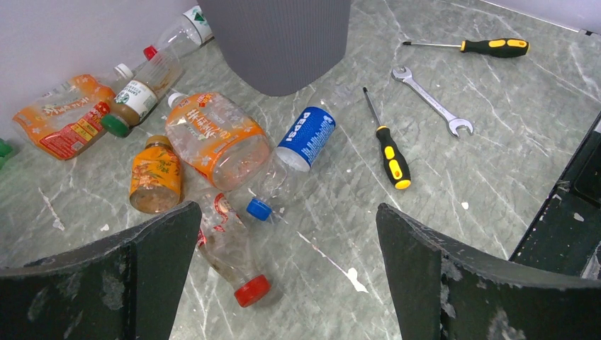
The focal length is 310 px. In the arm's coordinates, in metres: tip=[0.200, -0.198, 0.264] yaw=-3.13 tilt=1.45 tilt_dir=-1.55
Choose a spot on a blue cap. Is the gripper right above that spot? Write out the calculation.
Blue cap: at (257, 208)
Where the gripper would land: (314, 299)
Offset right in the picture ~ -0.070 m
Offset up in the picture ~ 0.105 m
Picture right, in the arm's axes = (cos(yaw), sin(yaw)) = (cos(-3.13), sin(-3.13)) = (-1.000, -0.012)
Picture up, in the arm's axes = (-sin(yaw), cos(yaw)) = (0.012, -1.000)
Move = offset right * picture right + offset up * picture up = -0.070 * (-1.000, -0.012) + 0.105 * (0.012, -1.000) = (0.071, -0.104) m
New position = tip + move = (0.200, -0.198) + (0.071, -0.104) = (0.271, -0.302) m
Length of the move = sqrt(0.071**2 + (-0.104)**2) = 0.126 m
Lined up (within 0.02 m)? 0.126 >= 0.02, so no
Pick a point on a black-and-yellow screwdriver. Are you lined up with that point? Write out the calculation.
Black-and-yellow screwdriver: at (395, 163)
Where the gripper would land: (314, 299)
Offset right in the picture ~ 0.112 m
Offset up in the picture ~ 0.166 m
Picture right, in the arm's axes = (cos(yaw), sin(yaw)) = (cos(-3.13), sin(-3.13)) = (-1.000, -0.012)
Picture up, in the arm's axes = (-sin(yaw), cos(yaw)) = (0.012, -1.000)
Move = offset right * picture right + offset up * picture up = 0.112 * (-1.000, -0.012) + 0.166 * (0.012, -1.000) = (-0.110, -0.167) m
New position = tip + move = (0.200, -0.198) + (-0.110, -0.167) = (0.090, -0.365) m
Length of the move = sqrt((-0.110)**2 + (-0.167)**2) = 0.200 m
Lined up (within 0.02 m)? 0.200 >= 0.02, so no
